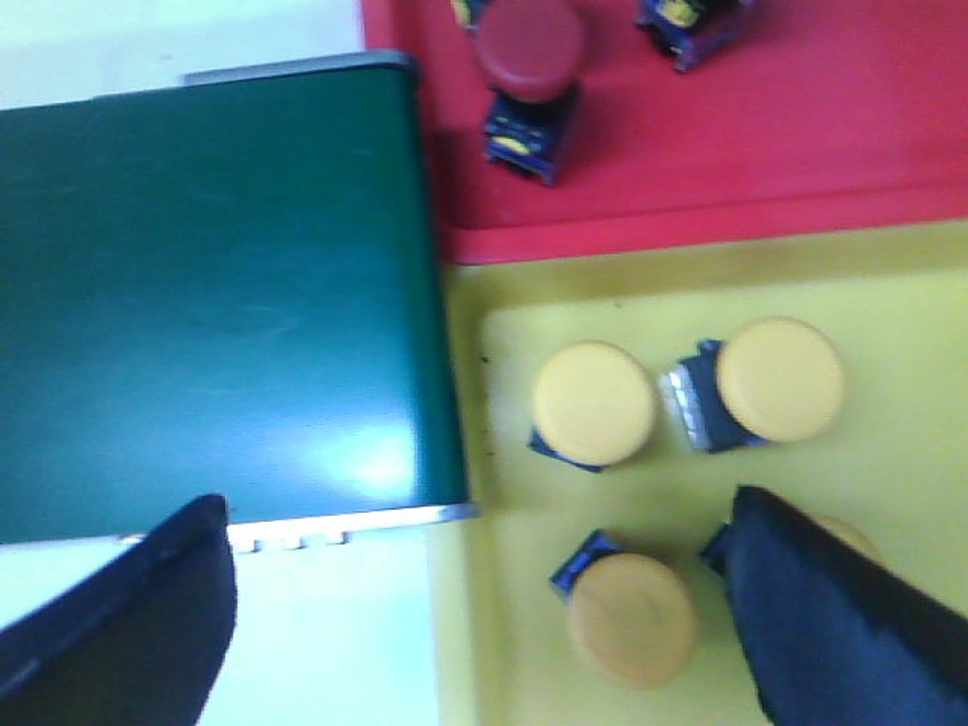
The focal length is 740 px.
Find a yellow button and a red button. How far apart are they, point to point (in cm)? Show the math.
Yellow button: pixel (593, 400), depth ~ 22.8 cm
Red button: pixel (530, 41), depth ~ 25.0 cm
Gap across the image ~ 11.9 cm
Depth gap = 25.0 - 22.8 = 2.2 cm
Distance = sqrt(gap across the image**2 + depth gap**2) = sqrt(11.9**2 + 2.2**2) = 12.1 cm
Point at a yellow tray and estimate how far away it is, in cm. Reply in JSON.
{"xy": [885, 291], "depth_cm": 30.8}
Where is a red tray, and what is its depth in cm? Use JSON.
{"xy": [825, 121], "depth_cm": 32.1}
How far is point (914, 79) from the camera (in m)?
0.323
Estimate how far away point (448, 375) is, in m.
0.243
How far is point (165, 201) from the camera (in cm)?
25.1
